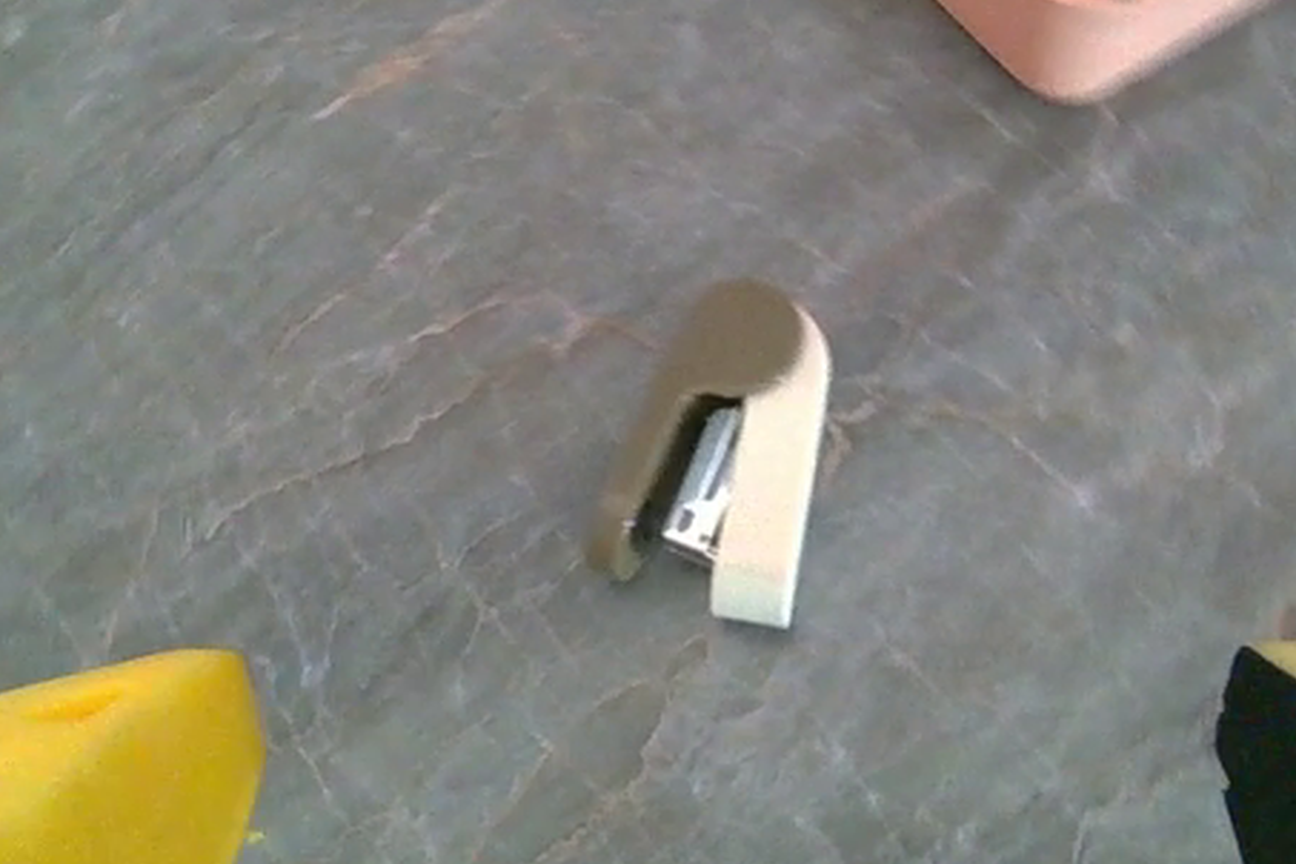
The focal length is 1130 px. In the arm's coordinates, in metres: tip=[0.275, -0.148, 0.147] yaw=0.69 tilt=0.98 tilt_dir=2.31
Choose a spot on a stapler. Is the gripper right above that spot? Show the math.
Stapler: pixel (713, 467)
Where the gripper would land: (788, 836)
Gap right in the image ~ -0.012 m
Gap up in the image ~ 0.066 m
Image right, in the arm's axes = (cos(yaw), sin(yaw)) = (cos(0.69), sin(0.69)) = (0.771, 0.637)
Image up, in the arm's axes = (-sin(yaw), cos(yaw)) = (-0.637, 0.771)
Move = gap right * image right + gap up * image up = -0.012 * (0.771, 0.637) + 0.066 * (-0.637, 0.771) = (-0.051, 0.043) m
Goal = tip + move = (0.275, -0.148) + (-0.051, 0.043) = (0.224, -0.105) m
Distance to move = sqrt((-0.051)**2 + 0.043**2) = 0.067 m
Lined up (within 0.02 m)? 0.067 >= 0.02, so no
